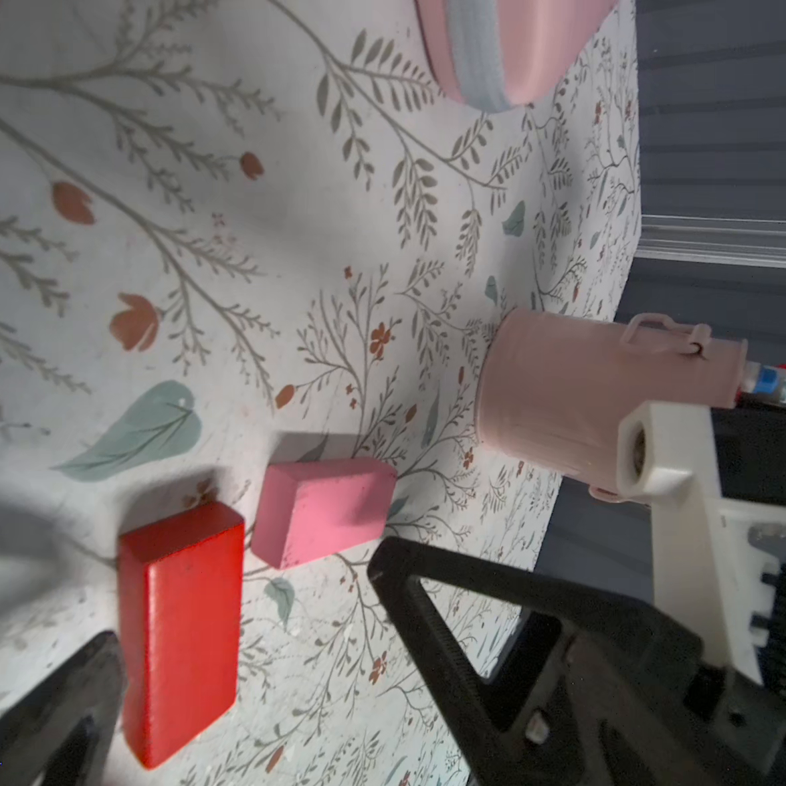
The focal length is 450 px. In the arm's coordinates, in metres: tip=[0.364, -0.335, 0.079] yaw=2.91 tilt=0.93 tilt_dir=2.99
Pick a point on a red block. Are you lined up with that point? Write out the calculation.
Red block: pixel (183, 626)
Spot straight below the gripper: (224, 569)
Offset right in the picture ≈ -0.014 m
Offset up in the picture ≈ -0.007 m
Picture right, in the arm's axes = (cos(yaw), sin(yaw)) = (cos(2.91), sin(2.91)) = (-0.973, 0.230)
Picture up, in the arm's axes = (-sin(yaw), cos(yaw)) = (-0.230, -0.973)
Move = offset right × picture right + offset up × picture up = -0.014 × (-0.973, 0.230) + (-0.007) × (-0.230, -0.973) = (0.015, 0.004) m
New position = tip + move = (0.364, -0.335) + (0.015, 0.004) = (0.379, -0.331) m
Length of the move = √(0.015² + 0.004²) = 0.016 m
Lined up (within 0.02 m)? 0.016 < 0.02, so yes
